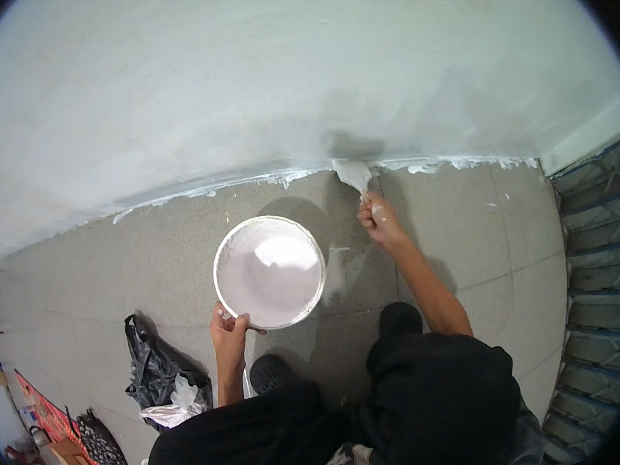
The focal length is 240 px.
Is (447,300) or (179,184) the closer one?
(447,300)

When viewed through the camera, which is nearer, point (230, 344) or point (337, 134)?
point (230, 344)

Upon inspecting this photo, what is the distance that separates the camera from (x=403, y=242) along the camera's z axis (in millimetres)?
398

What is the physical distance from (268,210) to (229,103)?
311mm

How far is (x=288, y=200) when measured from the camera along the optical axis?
0.589m

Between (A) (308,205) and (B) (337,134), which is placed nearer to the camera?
(B) (337,134)

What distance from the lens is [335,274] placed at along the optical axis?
0.556m

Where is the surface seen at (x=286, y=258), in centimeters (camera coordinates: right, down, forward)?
(-5.6, 6.1, 56.3)

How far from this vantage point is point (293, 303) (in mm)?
538

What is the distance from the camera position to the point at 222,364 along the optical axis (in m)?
0.320

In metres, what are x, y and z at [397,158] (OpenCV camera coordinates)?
(0.237, -0.199, 0.596)

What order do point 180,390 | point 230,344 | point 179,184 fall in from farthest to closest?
point 179,184 > point 180,390 > point 230,344

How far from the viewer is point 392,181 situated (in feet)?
1.921

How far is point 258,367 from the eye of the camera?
1.587 feet

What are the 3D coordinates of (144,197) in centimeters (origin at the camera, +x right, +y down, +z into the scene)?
(-48.2, -10.6, 57.4)

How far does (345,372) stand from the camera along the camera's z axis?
505 mm

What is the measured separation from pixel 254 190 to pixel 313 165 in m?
0.163

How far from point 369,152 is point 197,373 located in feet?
2.278

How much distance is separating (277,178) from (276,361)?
45.2 cm

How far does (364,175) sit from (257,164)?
24.9 cm

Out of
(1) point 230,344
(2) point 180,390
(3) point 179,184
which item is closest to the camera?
(1) point 230,344

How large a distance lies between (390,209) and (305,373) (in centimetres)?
42.2

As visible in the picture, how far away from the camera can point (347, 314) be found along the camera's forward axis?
21.09 inches
